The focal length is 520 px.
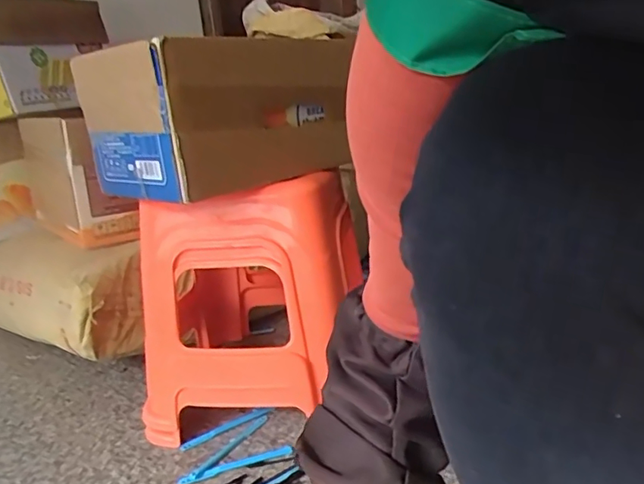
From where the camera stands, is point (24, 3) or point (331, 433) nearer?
point (331, 433)

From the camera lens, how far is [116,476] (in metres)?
0.658

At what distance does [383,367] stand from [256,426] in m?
0.437

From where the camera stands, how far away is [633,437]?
16.0cm

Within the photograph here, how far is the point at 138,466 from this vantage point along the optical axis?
674mm

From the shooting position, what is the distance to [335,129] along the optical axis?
70.2cm

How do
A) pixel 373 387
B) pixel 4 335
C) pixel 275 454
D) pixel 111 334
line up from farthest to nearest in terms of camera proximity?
pixel 4 335 > pixel 111 334 > pixel 275 454 > pixel 373 387

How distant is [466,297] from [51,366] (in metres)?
0.989

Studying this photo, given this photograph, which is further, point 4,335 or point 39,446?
point 4,335

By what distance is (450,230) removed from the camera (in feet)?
0.511

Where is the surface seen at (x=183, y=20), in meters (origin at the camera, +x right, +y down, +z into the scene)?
(-0.410, -0.655, 1.536)

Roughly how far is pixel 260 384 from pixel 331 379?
12.14 inches

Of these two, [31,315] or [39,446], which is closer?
[39,446]

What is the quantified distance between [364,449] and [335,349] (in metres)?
0.071

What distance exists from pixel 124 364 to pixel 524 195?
91.2cm

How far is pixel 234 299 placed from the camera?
945mm

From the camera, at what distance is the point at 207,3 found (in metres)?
1.597

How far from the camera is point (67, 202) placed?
100.8 centimetres

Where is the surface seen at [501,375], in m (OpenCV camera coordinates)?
(0.058, 0.043, 0.167)

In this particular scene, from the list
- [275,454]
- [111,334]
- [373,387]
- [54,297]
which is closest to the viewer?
[373,387]

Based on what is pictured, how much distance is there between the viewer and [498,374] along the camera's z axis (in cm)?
16.8

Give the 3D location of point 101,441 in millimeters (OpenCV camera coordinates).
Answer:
(-311, 282, 732)

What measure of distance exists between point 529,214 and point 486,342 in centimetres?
4.5
